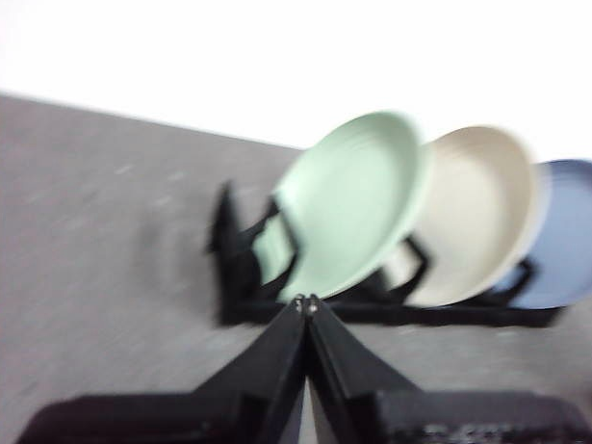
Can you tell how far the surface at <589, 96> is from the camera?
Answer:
~816 millimeters.
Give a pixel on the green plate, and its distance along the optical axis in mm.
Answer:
<351, 202>, 419 millimeters
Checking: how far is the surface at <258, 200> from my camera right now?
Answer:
~584 millimeters.
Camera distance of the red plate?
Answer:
I can't see the red plate here.
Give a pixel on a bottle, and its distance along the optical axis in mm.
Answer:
I can't find the bottle in this picture.
